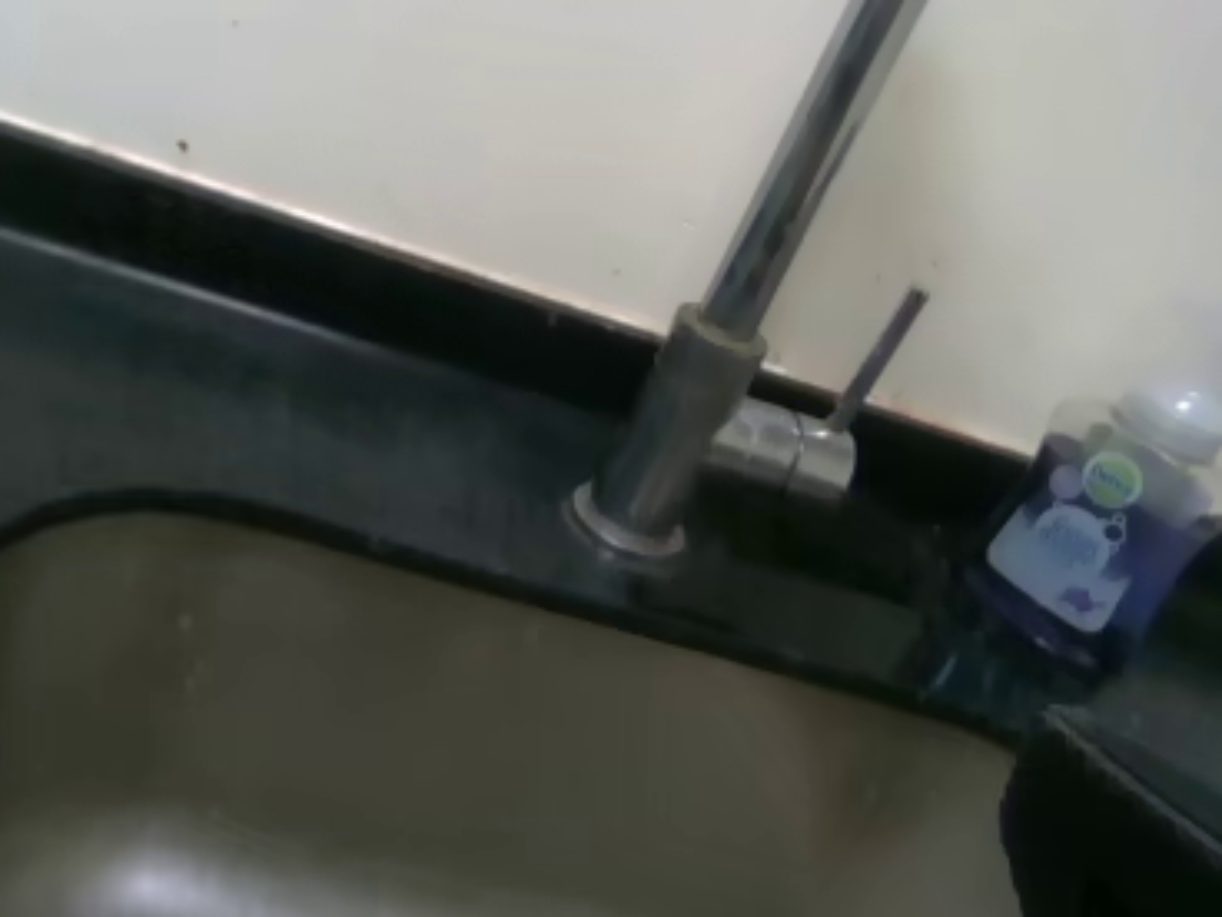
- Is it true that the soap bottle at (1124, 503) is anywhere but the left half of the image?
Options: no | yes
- yes
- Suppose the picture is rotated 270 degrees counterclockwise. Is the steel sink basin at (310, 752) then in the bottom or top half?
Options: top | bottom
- top
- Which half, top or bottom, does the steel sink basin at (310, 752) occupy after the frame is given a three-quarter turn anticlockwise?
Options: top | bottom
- top
